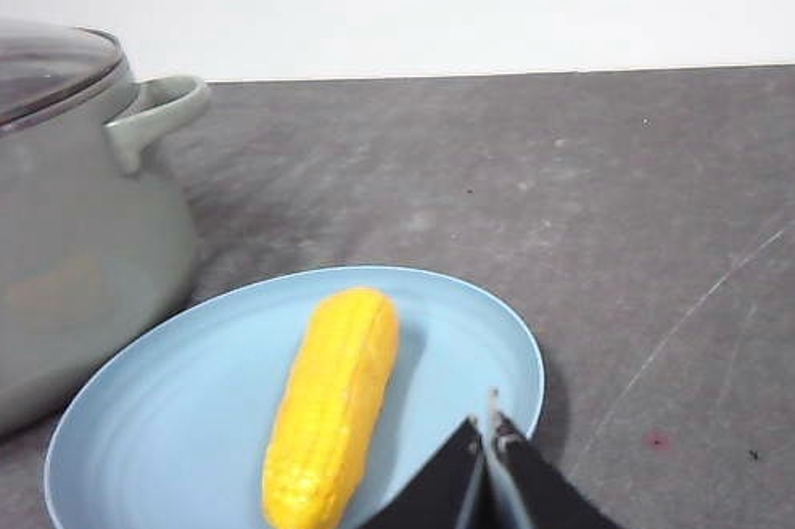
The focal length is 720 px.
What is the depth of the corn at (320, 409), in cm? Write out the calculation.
Physical size ≈ 3.7 cm
Edge pixels: (282, 399), (373, 425)
Size in the image = √((373 - 282)² + (425 - 399)²) = 95 px
Depth = focal length · physical size / size in the image = 720 · 3.7 / 95 = 28.0 cm
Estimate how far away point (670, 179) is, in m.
0.509
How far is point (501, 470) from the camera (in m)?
0.105
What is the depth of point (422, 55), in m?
0.773
